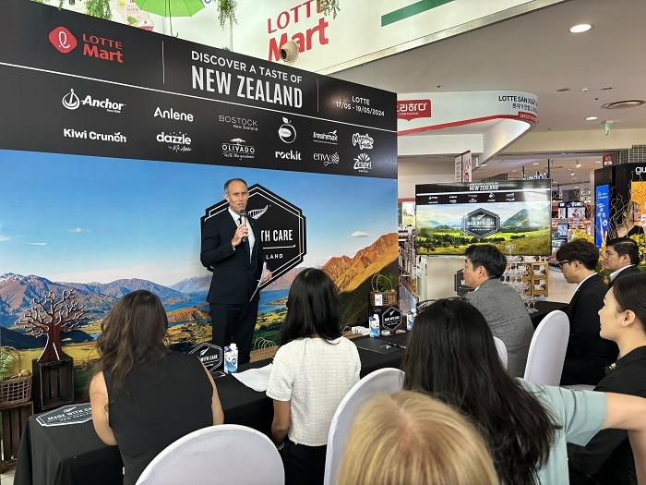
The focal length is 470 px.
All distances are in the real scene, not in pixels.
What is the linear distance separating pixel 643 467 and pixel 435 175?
35.7 ft

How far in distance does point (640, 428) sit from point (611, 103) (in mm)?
7705

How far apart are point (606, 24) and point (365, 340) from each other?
142 inches

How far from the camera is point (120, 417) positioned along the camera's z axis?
5.02 feet

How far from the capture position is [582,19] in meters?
4.11

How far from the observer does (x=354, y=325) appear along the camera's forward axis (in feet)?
13.8

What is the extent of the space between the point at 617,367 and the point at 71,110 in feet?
9.31

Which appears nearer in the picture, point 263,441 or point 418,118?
point 263,441

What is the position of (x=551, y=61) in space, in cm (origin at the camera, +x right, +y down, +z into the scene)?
(258, -204, 530)

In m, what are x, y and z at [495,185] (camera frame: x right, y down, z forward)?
(2.16, -0.72, 5.89)

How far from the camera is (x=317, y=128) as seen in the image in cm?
390

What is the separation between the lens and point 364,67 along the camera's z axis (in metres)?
5.49

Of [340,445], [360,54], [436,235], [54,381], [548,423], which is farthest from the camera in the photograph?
[436,235]

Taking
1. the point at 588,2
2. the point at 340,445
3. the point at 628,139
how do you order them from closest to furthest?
1. the point at 340,445
2. the point at 588,2
3. the point at 628,139

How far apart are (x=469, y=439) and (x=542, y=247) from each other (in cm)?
579

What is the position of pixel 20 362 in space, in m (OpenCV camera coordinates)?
(-1.61, 0.64, 2.50)

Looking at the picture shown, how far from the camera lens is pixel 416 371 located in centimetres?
120

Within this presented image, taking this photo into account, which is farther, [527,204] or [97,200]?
[527,204]

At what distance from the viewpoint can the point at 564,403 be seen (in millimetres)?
1205

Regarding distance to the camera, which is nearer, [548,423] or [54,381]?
[548,423]

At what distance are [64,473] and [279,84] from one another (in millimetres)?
2857

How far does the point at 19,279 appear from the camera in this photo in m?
2.48

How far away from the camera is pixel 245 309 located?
11.3 feet
